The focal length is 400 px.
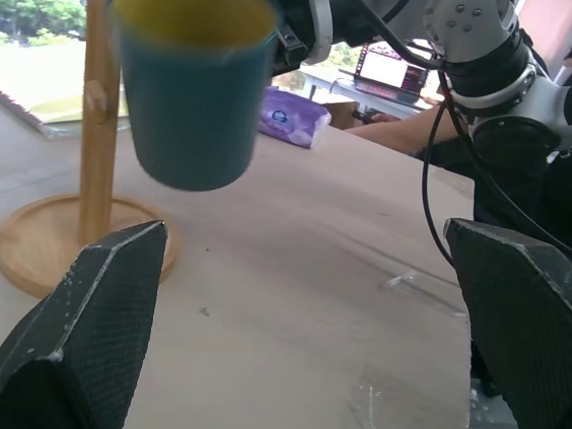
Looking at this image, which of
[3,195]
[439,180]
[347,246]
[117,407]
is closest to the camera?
[117,407]

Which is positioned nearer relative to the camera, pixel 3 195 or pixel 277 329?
pixel 277 329

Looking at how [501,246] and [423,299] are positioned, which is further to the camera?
[423,299]

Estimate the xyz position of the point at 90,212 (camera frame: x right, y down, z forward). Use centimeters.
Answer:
(-13.2, -0.1, 26.5)

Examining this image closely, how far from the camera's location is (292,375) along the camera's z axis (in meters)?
0.239

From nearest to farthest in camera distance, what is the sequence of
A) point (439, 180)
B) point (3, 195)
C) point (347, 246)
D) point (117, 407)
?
1. point (117, 407)
2. point (3, 195)
3. point (347, 246)
4. point (439, 180)

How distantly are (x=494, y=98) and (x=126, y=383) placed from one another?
1.111 ft

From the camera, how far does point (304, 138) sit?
0.600m

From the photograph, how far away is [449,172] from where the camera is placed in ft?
2.312

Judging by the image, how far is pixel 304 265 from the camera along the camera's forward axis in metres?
0.342

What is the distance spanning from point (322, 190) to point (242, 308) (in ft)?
0.791

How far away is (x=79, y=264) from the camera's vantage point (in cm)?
6.9

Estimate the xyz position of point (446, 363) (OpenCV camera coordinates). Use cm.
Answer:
(11.2, 10.4, 28.3)

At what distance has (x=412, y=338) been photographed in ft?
0.976

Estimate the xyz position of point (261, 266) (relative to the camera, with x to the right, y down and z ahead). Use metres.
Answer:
(-0.020, 0.042, 0.324)

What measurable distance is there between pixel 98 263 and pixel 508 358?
0.254 ft

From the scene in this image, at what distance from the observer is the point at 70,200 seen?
310 mm

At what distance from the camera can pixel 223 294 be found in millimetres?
281

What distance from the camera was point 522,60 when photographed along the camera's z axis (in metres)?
0.302

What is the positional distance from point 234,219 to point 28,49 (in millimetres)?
479

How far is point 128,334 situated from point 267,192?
1.213 feet

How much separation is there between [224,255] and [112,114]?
5.49 inches

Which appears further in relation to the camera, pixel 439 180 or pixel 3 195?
pixel 439 180
